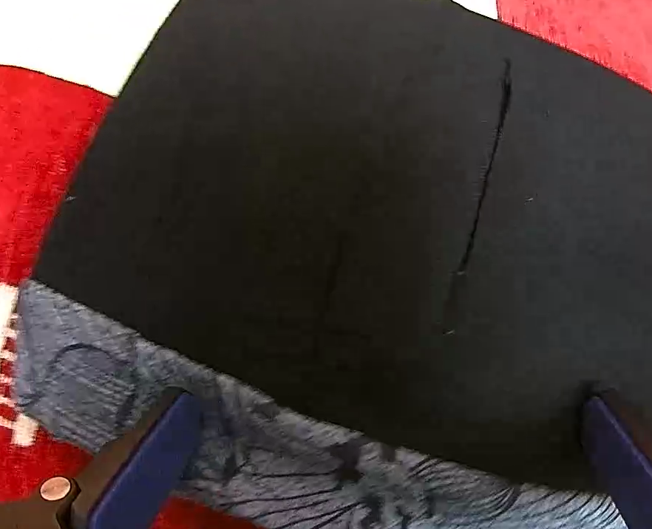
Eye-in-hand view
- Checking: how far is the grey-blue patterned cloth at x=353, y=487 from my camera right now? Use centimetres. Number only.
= 9.9
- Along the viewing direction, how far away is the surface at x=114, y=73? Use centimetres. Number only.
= 15.2
